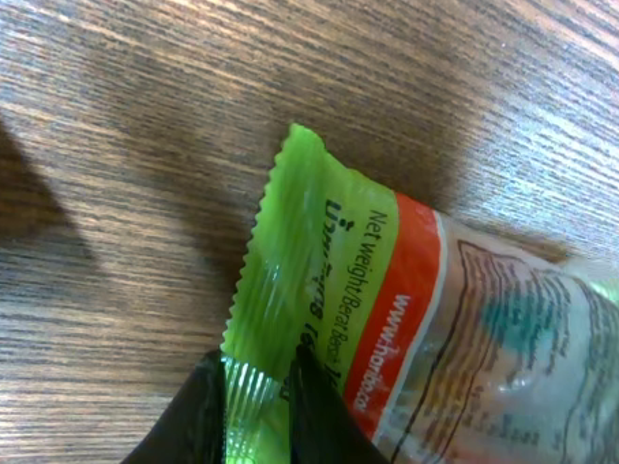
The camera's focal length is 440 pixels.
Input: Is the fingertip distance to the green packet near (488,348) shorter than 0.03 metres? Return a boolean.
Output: False
